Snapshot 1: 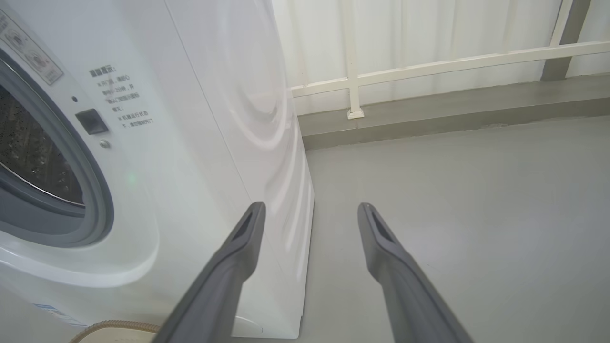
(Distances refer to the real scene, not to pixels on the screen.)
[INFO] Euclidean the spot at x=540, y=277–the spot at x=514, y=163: 42.1 centimetres
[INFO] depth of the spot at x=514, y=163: 71.2 centimetres
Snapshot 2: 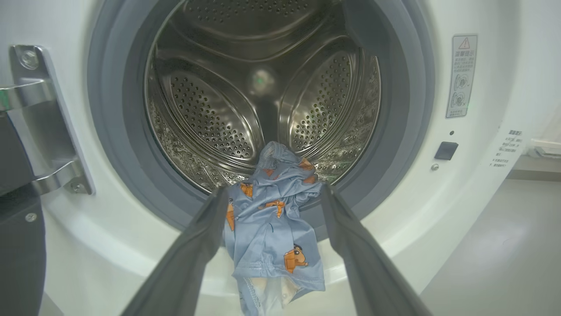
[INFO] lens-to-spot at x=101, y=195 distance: 22.6 centimetres
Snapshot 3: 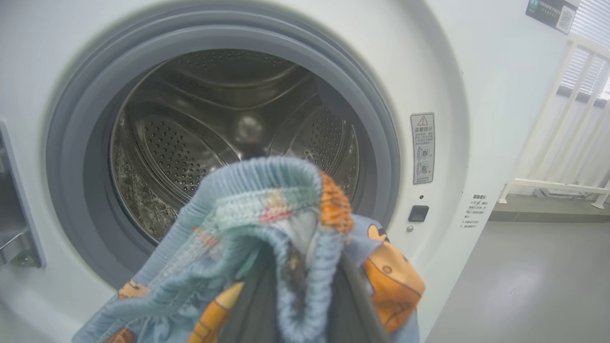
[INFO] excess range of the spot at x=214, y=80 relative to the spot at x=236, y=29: 31.3 centimetres
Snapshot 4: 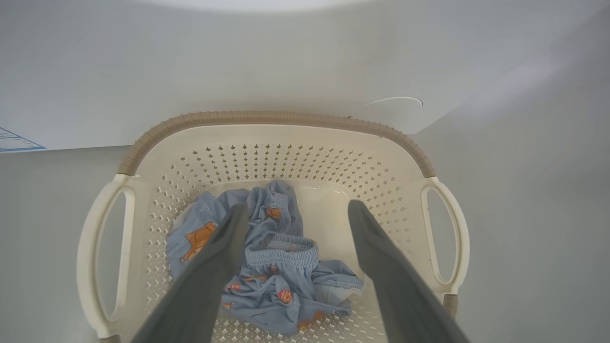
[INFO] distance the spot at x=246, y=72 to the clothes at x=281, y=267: 20.1 centimetres
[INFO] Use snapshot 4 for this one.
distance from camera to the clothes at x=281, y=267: 26.4 centimetres
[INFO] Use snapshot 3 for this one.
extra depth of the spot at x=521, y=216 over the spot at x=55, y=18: 117.8 centimetres
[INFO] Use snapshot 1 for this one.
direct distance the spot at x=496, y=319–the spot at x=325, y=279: 32.1 centimetres
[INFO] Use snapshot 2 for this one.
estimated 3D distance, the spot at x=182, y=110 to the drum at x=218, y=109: 9.1 centimetres
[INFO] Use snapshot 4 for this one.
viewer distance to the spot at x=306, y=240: 27.6 centimetres
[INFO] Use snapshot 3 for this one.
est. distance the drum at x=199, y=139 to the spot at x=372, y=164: 42.5 centimetres
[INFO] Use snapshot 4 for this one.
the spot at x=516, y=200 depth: 46.6 centimetres
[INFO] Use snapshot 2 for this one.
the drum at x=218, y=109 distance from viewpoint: 54.6 centimetres
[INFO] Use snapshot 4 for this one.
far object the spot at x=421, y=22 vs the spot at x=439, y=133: the spot at x=439, y=133
